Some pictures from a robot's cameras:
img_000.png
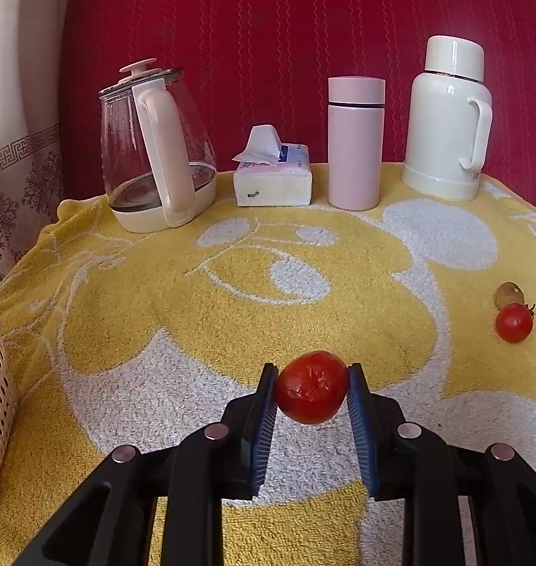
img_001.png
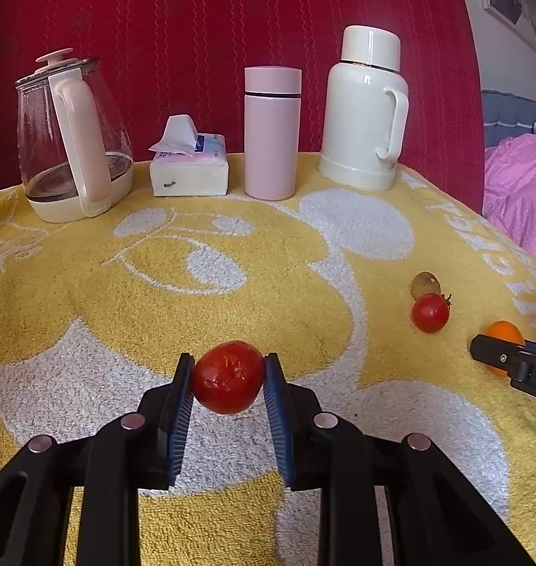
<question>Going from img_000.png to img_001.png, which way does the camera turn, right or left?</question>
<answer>right</answer>
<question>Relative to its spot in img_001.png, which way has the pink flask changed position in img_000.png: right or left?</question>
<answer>right</answer>
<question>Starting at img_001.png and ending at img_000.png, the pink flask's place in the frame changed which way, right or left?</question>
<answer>right</answer>
